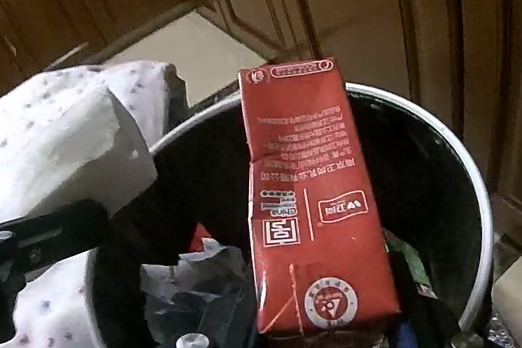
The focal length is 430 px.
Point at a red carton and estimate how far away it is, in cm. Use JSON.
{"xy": [316, 189], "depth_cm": 10.9}
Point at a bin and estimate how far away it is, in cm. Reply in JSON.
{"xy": [481, 231], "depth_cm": 17.2}
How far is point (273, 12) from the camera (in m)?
0.943
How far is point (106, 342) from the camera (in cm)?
16.5
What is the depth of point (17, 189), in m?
0.142
